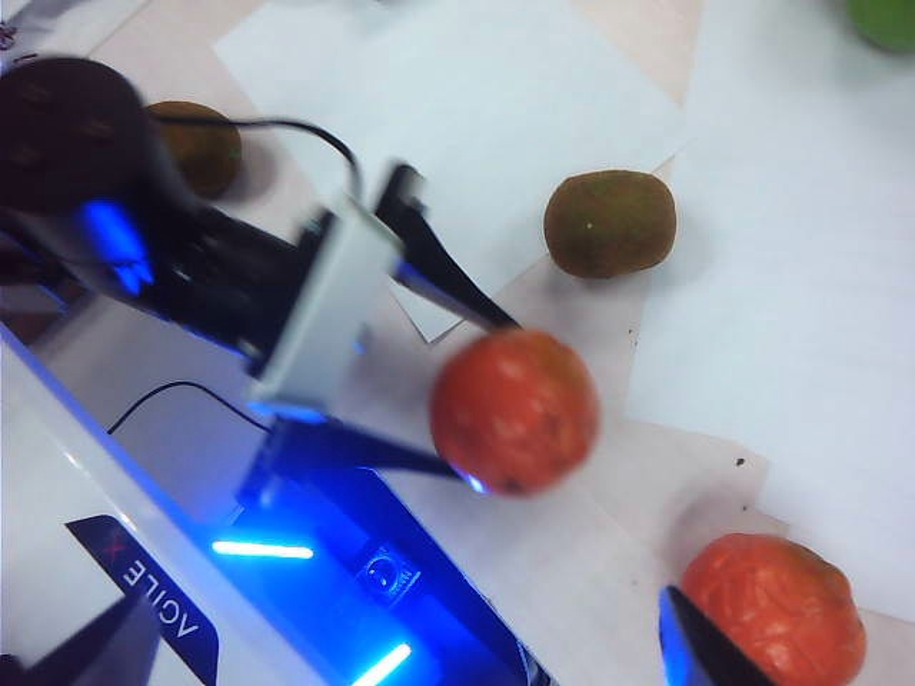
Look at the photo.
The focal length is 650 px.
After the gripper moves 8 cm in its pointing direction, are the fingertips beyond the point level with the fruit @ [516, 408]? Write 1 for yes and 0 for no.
0
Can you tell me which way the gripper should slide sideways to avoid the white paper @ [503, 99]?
left
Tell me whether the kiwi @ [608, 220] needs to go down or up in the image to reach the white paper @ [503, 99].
up
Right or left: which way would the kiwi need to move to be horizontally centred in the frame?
left
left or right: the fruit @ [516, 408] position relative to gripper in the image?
right
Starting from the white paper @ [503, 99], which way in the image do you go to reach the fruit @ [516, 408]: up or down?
down
